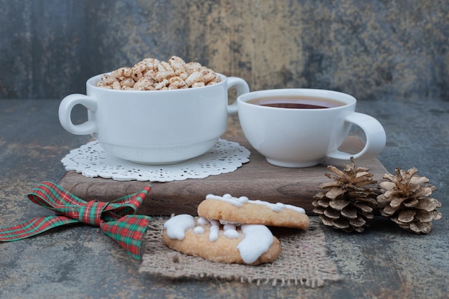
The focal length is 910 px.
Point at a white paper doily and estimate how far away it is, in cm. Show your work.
Pixel: (161, 173)
Opposite edges: (64, 165), (249, 160)
Size in pixels = √((249 - 64)² + (165 - 160)²) = 185 px
True size ≈ 15.6 cm
Depth = focal length · true size / size in pixels = 910 · 15.6 / 185 = 76.7 cm
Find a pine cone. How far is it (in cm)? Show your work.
Pixel: (347, 198)
Opposite edges: (338, 228), (353, 158)
Size in pixels = √((353 - 338)² + (228 - 158)²) = 72 px
True size ≈ 5.4 cm
Depth = focal length · true size / size in pixels = 910 · 5.4 / 72 = 68.2 cm
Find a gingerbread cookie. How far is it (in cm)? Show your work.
Pixel: (220, 240)
Opposite edges: (164, 231), (279, 250)
Size in pixels = √((279 - 164)² + (250 - 231)²) = 117 px
True size ≈ 8.2 cm
Depth = focal length · true size / size in pixels = 910 · 8.2 / 117 = 63.8 cm
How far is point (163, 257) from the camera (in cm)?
63.5
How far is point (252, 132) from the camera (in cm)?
75.8
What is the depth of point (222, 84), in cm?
76.4
